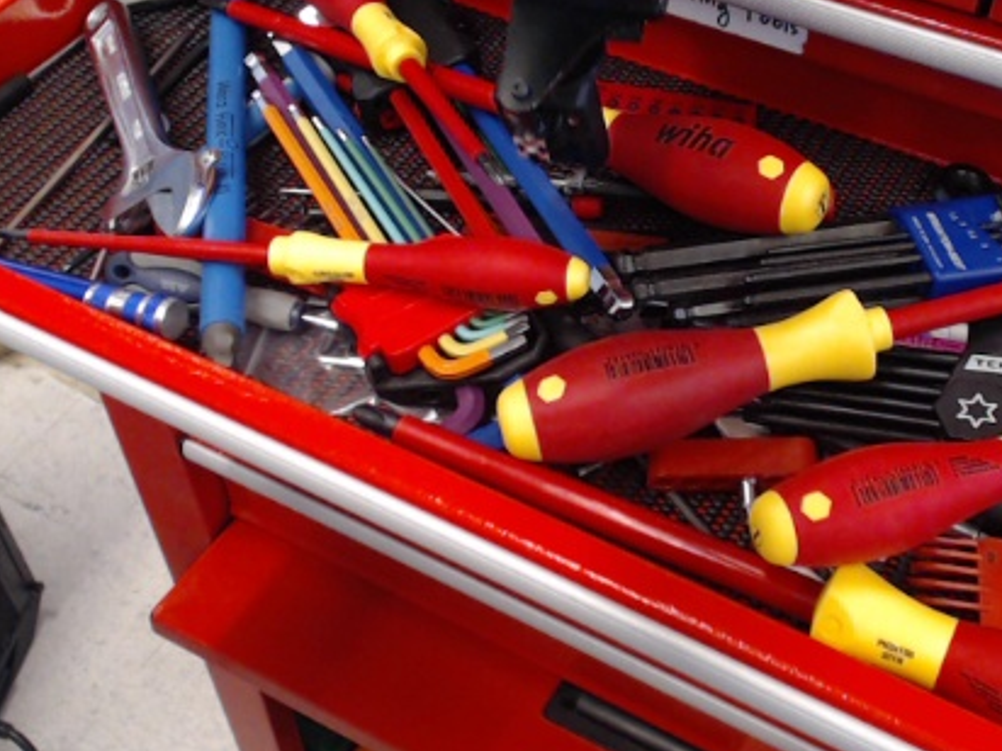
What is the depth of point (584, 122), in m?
0.44
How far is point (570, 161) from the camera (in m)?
0.48
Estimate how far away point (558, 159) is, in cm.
47.9
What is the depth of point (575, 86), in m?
0.44
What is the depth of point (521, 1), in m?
0.43
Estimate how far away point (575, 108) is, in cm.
43.3
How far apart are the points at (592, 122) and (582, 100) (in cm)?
1.2
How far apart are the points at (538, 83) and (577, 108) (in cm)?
1.7
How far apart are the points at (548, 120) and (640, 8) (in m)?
0.04
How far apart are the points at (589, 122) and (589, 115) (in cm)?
0.2
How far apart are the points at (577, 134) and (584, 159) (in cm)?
1.8
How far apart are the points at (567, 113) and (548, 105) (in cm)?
0.6
